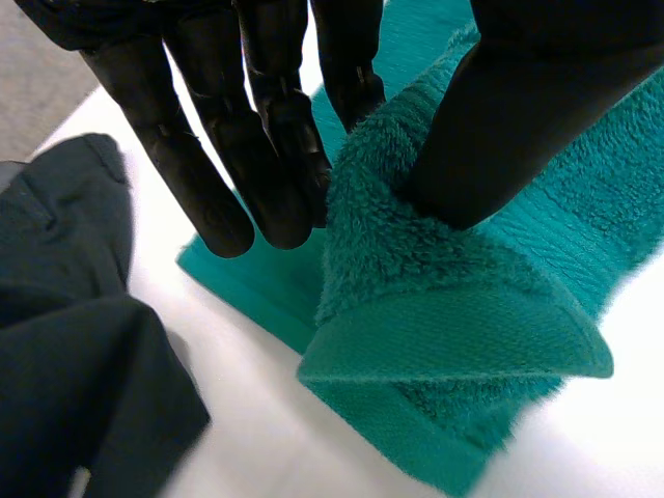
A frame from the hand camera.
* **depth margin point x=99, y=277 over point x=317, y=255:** 4.0 cm
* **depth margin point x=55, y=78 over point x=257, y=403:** 29.9 cm
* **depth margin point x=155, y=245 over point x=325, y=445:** 11.1 cm
